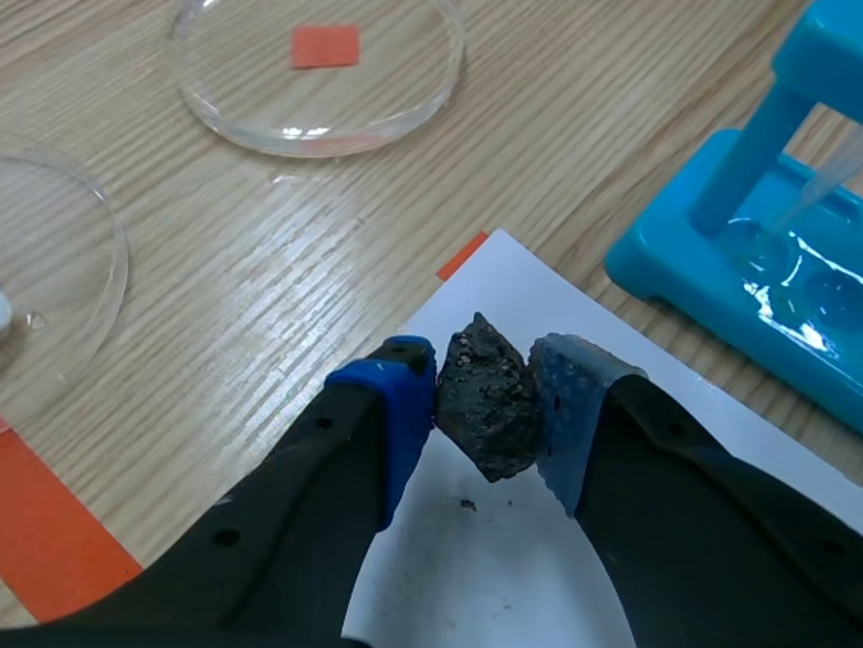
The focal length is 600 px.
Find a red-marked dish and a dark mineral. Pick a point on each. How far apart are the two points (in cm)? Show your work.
Red-marked dish: at (246, 71), depth ≈ 18.8 cm
Dark mineral: at (491, 396), depth ≈ 12.7 cm
Gap in the image plane ≈ 12.2 cm
Depth gap = 18.8 - 12.7 = 6.1 cm
Distance = √(gap in the image plane² + depth gap²) = √(12.2² + 6.1²) = 13.6 cm
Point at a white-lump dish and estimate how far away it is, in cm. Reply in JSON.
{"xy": [57, 233], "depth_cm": 16.0}
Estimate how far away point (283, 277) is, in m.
0.16
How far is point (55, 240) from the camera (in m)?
0.16
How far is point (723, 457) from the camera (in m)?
0.09
